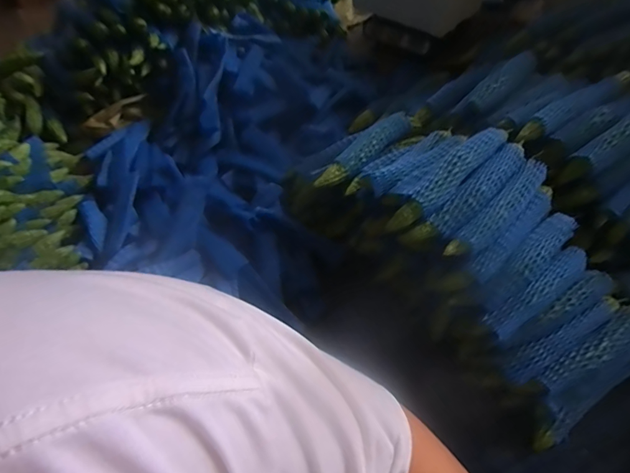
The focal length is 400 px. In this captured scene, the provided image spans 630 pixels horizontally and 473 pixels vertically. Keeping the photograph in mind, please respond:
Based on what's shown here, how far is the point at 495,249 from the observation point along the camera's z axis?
0.667 meters

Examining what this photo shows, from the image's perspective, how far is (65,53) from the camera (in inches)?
45.95

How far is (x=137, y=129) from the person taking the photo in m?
1.171

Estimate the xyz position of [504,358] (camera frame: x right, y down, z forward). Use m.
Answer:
(0.324, 0.208, 0.678)

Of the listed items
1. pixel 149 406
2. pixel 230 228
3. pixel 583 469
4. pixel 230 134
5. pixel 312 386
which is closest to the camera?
pixel 149 406

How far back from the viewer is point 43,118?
3.947ft

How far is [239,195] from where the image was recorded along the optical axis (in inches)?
38.99

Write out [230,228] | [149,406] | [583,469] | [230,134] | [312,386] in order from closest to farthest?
[149,406]
[312,386]
[583,469]
[230,228]
[230,134]

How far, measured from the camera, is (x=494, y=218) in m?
0.673

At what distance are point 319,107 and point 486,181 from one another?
54.7 centimetres

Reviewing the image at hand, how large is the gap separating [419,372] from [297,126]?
2.273 feet

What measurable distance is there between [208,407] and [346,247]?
76.0 centimetres

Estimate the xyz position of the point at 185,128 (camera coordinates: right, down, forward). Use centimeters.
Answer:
(-36.2, -30.2, 111.2)

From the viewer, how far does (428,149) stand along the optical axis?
81.1 centimetres

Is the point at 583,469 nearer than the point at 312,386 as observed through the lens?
No

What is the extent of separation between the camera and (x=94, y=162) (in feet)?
3.658

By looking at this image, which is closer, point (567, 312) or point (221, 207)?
point (567, 312)

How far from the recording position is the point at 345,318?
855 mm

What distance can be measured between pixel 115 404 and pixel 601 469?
0.834 m

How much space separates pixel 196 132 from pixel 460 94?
696 millimetres

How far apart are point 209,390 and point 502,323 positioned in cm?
61.3

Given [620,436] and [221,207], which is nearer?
[620,436]

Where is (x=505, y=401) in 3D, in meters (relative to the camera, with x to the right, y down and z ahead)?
(0.340, 0.295, 0.709)
